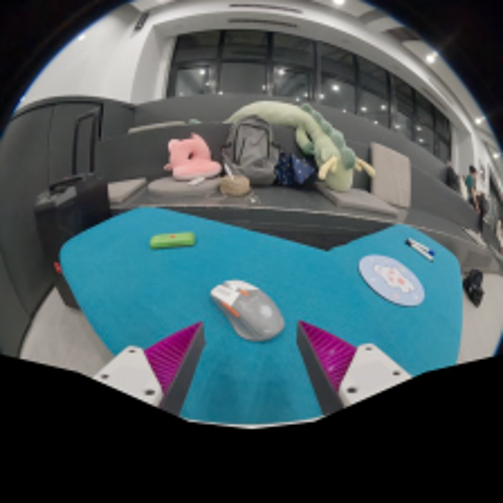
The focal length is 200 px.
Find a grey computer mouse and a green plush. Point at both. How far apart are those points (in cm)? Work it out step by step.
Grey computer mouse: pixel (248, 308), depth ≈ 25.7 cm
Green plush: pixel (315, 140), depth ≈ 102.1 cm
Difference across the image ≈ 85.1 cm
Depth difference = 102.1 - 25.7 = 76.4 cm
Total distance = √(difference across the image² + depth difference²) = √(85.1² + 76.4²) = 114.4 cm
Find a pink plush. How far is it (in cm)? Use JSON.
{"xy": [191, 153], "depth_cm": 107.2}
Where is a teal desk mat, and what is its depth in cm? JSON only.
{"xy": [135, 281], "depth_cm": 32.7}
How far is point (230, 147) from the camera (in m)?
1.013
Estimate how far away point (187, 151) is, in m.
1.025
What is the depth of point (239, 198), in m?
0.865
